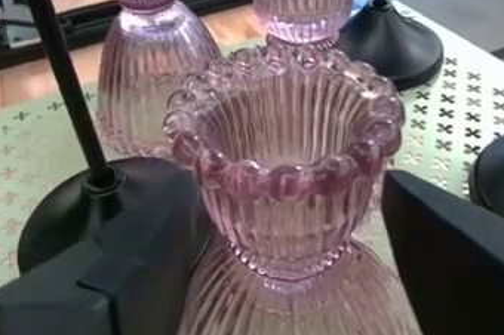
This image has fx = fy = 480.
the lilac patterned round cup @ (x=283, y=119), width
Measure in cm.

4.9 cm

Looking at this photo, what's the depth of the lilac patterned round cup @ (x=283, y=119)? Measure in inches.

4.9 in

